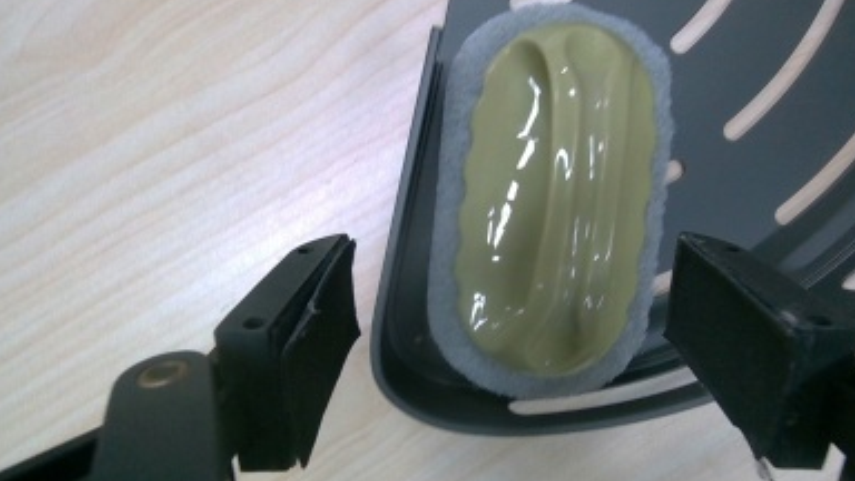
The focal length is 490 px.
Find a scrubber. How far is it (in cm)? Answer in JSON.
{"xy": [555, 108], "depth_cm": 14.4}
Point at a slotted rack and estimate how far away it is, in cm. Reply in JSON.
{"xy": [744, 172], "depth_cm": 19.3}
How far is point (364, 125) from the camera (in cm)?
18.5
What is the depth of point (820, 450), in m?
0.071
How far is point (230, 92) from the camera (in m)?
0.182
